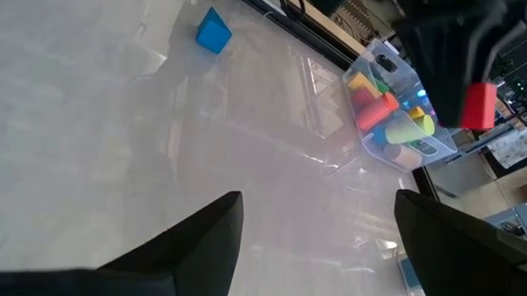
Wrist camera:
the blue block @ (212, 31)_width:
3.2 centimeters.
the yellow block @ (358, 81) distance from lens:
50.6 centimeters.
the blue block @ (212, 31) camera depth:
32.3 centimeters.
